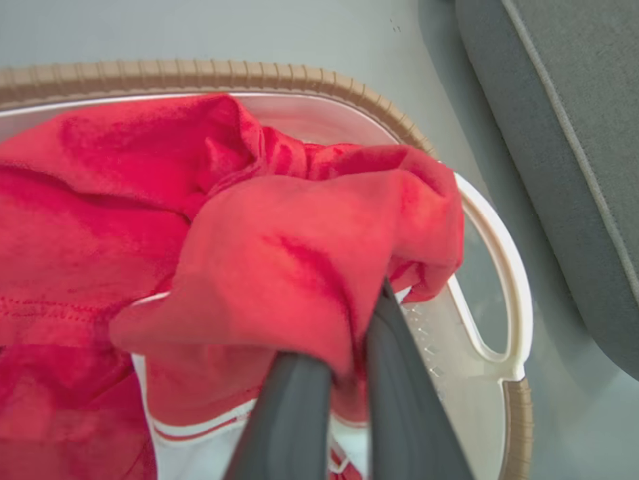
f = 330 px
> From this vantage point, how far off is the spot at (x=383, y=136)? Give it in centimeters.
Depth: 17 centimeters.
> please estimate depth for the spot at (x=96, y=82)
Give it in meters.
About 0.12 meters from the camera.
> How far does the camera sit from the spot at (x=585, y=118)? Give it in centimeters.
The camera is 27 centimeters from the spot at (x=585, y=118).
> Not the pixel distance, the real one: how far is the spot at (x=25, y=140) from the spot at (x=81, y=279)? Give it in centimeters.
Just about 6 centimeters.
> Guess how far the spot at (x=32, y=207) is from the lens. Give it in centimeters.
Maybe 12 centimeters.
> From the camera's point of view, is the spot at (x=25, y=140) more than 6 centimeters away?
Yes
